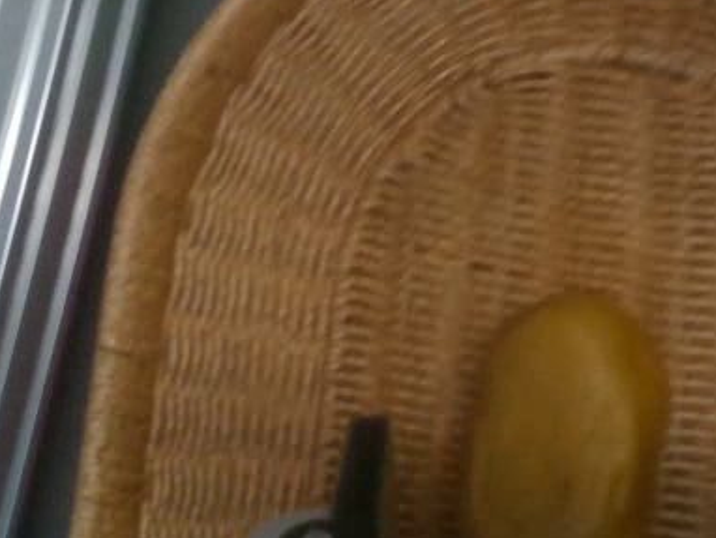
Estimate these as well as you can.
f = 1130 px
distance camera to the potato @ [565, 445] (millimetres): 325
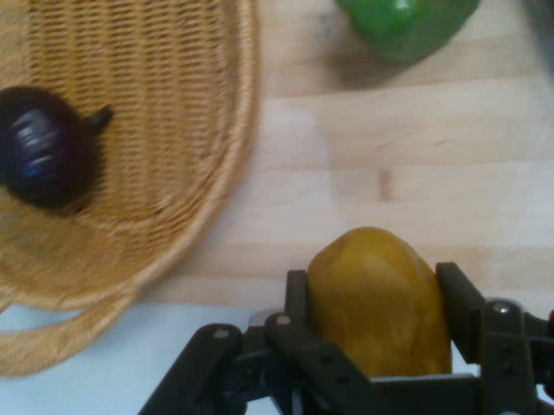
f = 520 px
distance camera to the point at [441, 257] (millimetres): 313
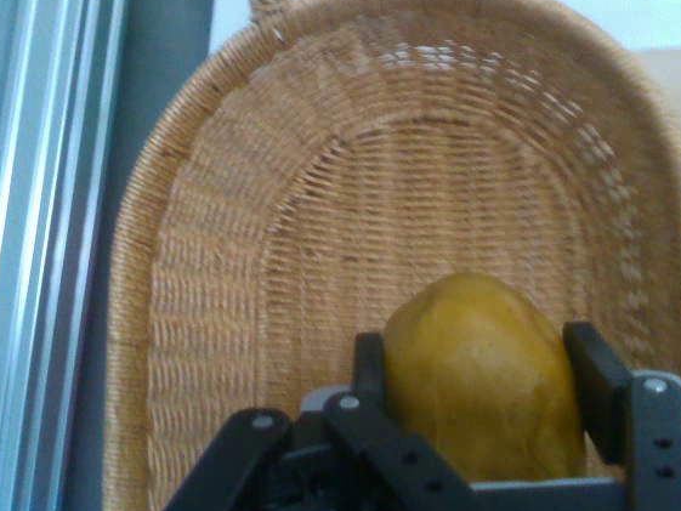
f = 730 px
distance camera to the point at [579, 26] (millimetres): 310
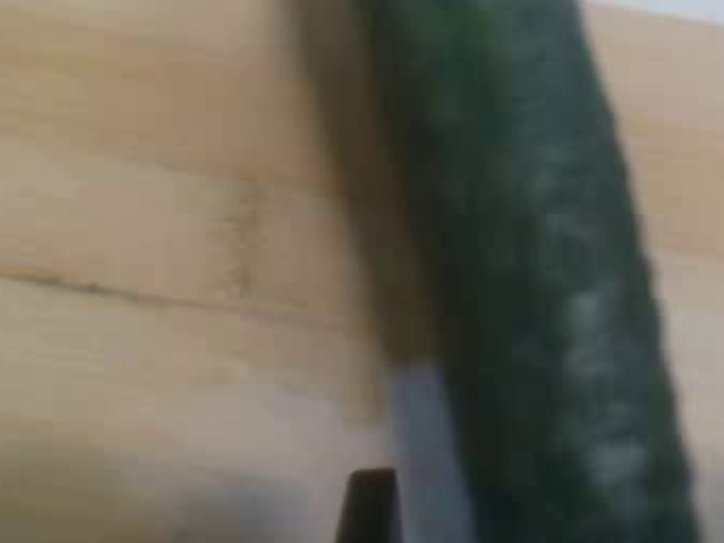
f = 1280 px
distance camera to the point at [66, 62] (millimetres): 231
